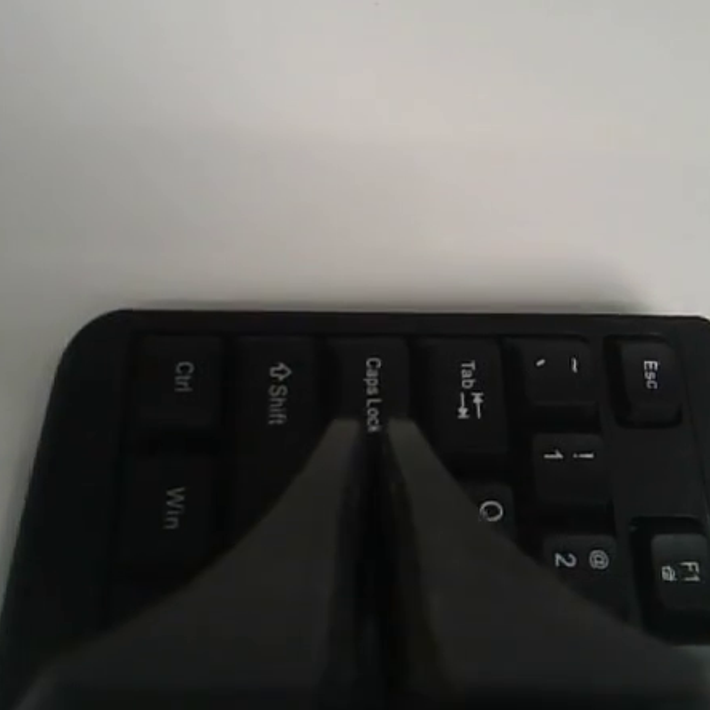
Q1. The key @ x=176, y=368 — how wide is it in reality in mm?
A1. 16 mm.

